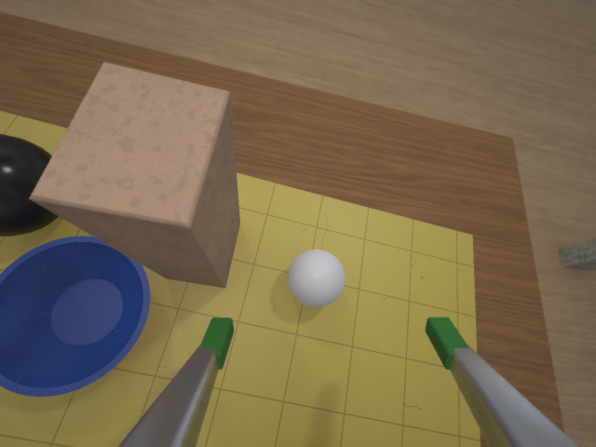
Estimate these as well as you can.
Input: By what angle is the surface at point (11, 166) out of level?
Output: 37 deg
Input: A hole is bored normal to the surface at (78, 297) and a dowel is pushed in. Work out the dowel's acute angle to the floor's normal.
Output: 0 deg
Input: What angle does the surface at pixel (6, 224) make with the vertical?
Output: 12 deg
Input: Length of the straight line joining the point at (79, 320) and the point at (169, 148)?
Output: 6 inches
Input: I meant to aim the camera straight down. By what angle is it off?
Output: 22 deg
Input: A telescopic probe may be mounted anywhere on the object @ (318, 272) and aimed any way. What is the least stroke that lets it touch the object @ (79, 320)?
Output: 3 inches
